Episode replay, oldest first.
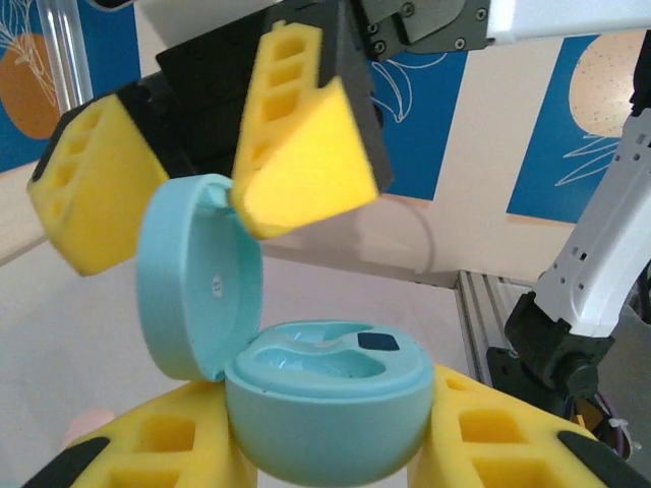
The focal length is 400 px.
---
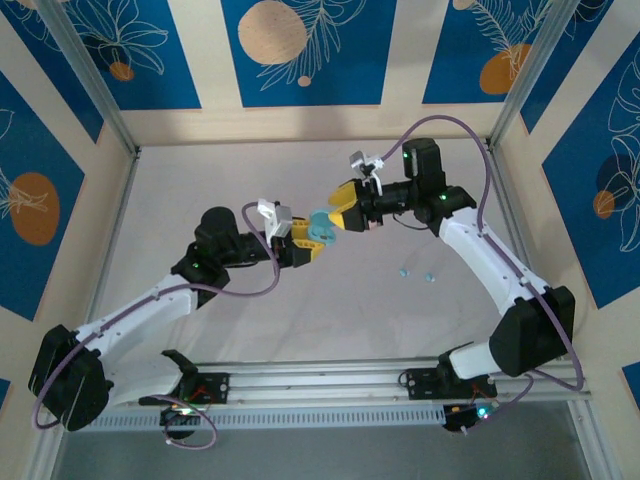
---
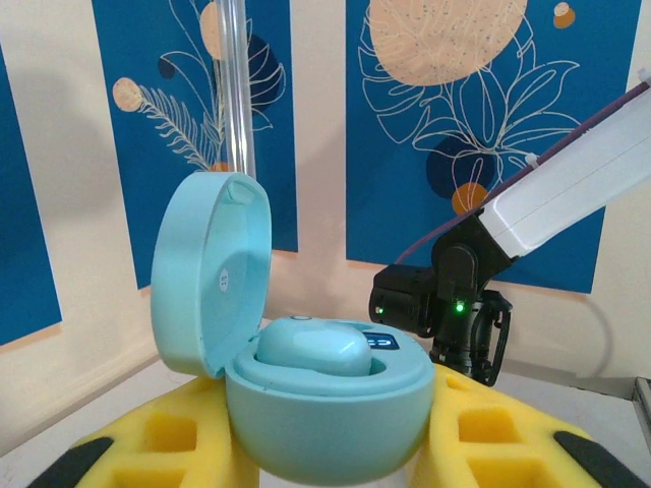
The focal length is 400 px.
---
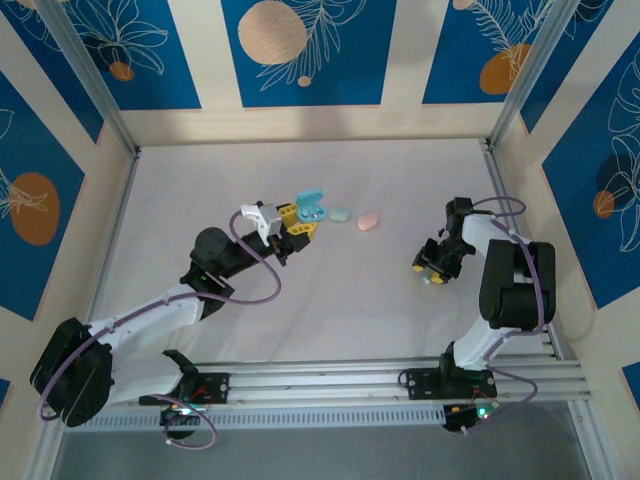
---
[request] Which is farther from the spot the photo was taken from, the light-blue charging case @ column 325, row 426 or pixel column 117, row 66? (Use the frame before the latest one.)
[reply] Pixel column 117, row 66.
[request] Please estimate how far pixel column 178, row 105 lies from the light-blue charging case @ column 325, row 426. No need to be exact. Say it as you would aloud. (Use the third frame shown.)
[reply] Seventy-four centimetres.
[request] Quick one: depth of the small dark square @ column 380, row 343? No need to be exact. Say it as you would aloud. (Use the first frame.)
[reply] Eight centimetres.
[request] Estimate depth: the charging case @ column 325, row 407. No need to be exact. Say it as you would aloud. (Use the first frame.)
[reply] Six centimetres.
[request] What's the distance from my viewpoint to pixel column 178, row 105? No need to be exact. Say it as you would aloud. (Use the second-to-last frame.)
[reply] Seventy centimetres.
